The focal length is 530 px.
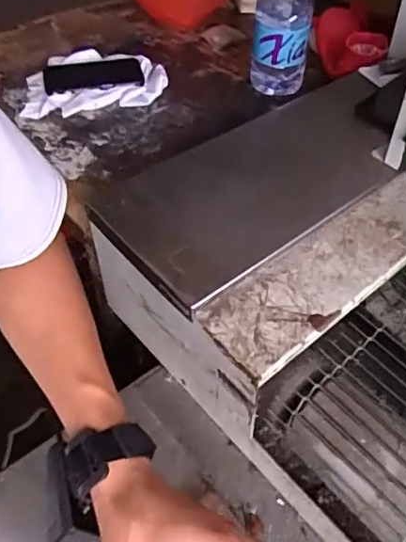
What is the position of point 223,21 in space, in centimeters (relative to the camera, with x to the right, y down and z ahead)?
(4.1, -50.9, 105.8)

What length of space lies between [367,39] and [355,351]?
581 millimetres

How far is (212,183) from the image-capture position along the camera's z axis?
2.166 feet

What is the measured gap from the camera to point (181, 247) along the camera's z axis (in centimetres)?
59.0

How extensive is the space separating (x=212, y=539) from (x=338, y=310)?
0.30 metres

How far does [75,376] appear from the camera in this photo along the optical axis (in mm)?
394

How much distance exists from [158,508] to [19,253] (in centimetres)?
19.6

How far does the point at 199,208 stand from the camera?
24.91 inches

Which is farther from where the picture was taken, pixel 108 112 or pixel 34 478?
pixel 108 112

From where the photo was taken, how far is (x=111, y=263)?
690 millimetres

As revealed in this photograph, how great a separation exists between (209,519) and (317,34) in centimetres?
86.7

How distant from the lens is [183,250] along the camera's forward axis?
0.59m

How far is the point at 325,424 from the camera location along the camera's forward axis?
529 millimetres

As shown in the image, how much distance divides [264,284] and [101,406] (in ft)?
0.84

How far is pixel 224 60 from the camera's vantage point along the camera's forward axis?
0.98m

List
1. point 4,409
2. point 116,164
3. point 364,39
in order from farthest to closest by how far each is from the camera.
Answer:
point 364,39 > point 116,164 > point 4,409

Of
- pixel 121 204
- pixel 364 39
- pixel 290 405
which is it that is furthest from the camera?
pixel 364 39

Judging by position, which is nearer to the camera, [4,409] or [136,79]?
[4,409]

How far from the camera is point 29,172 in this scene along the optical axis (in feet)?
1.19

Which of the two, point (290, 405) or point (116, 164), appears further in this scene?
point (116, 164)

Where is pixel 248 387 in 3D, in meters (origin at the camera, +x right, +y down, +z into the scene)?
(0.046, 0.115, 0.533)

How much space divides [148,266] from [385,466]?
1.014 ft

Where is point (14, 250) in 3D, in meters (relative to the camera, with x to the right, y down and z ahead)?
(-0.131, -0.015, 0.382)
